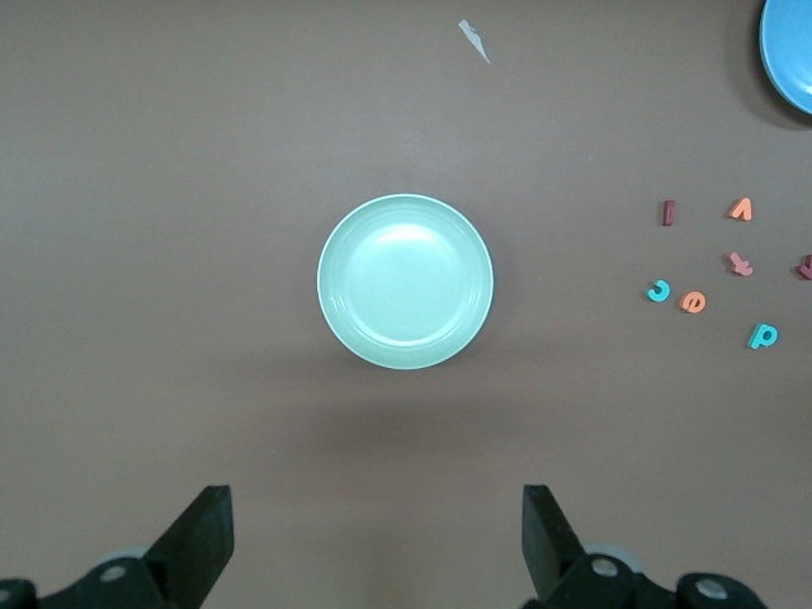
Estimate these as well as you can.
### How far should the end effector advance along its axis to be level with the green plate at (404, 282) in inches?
Around 16.3 inches forward.

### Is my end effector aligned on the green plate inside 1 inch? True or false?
False

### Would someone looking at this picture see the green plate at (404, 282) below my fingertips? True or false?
False.

